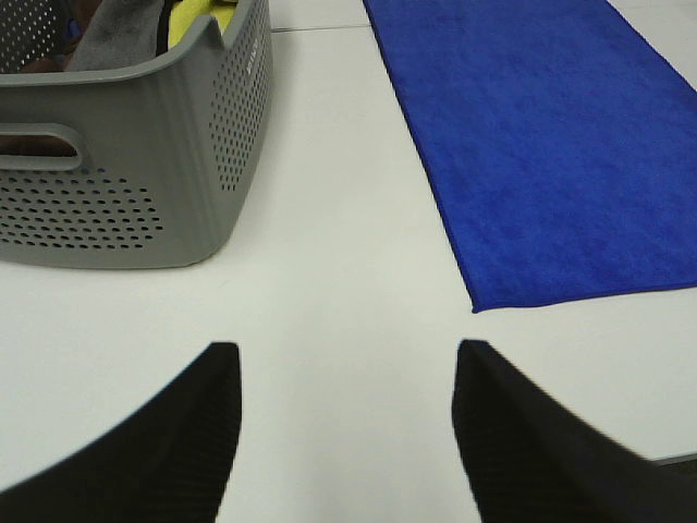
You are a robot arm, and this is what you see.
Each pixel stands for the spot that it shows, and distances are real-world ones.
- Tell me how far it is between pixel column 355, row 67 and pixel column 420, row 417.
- around 42.9 centimeters
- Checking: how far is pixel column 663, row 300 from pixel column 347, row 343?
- around 25.5 centimeters
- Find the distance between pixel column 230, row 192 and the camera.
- around 45.2 centimeters
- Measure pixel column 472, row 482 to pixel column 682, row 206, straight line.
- around 48.4 centimeters
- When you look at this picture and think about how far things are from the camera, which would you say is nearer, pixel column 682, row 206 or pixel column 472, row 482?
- pixel column 472, row 482
